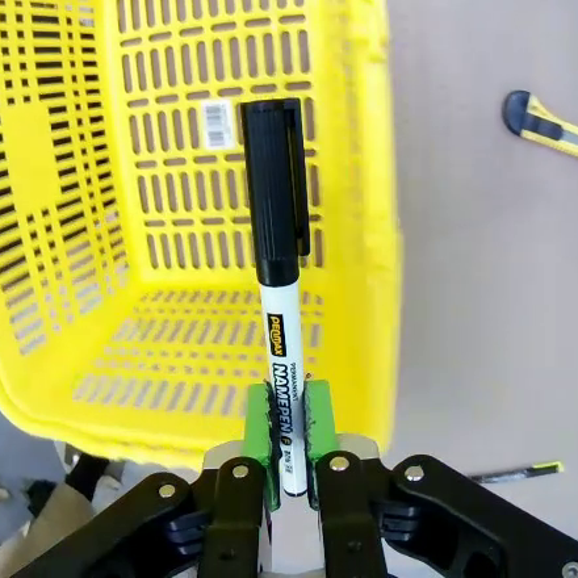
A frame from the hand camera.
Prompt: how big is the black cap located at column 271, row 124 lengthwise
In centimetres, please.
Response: Around 4.6 cm.

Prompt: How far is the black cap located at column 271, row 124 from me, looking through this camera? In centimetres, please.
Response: Around 10.8 cm.

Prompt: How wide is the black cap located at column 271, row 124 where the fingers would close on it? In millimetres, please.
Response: Around 14 mm.

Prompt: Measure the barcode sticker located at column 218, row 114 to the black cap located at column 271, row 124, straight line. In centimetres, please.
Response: Around 28.3 cm.

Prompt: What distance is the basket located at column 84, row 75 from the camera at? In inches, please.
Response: Around 13.9 in.

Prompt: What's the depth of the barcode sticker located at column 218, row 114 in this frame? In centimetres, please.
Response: Around 37.4 cm.

